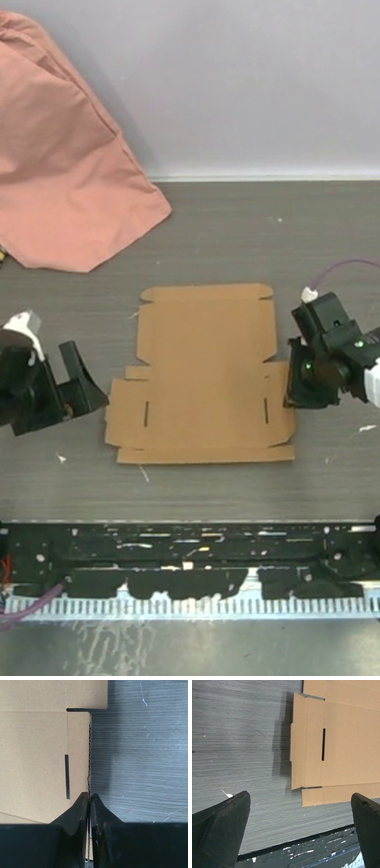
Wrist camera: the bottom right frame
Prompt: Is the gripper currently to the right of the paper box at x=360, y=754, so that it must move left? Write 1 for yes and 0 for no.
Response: 0

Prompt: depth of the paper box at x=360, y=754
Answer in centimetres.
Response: 30.5 centimeters.

